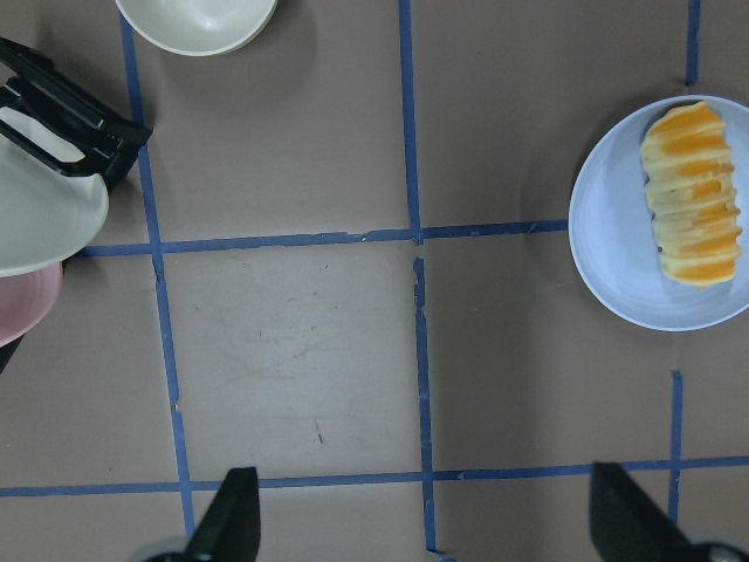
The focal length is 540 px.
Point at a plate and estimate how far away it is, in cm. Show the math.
Location: (610, 247)
Edge pixels: (658, 101), (658, 329)
Apparent size = 329 − 101 = 228 px
Real size ≈ 19.6 cm
Depth = focal length × real size ÷ apparent size = 540 × 19.6 ÷ 228 = 46.4 cm
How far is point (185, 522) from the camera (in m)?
0.547
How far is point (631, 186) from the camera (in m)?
0.481
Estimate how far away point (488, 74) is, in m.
0.469
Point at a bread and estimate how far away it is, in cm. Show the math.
Location: (693, 194)
Edge pixels: (680, 105), (704, 288)
Apparent size = √((704 − 680)² + (288 − 105)²) = 185 px
Real size ≈ 15.4 cm
Depth = focal length × real size ÷ apparent size = 540 × 15.4 ÷ 185 = 45.0 cm
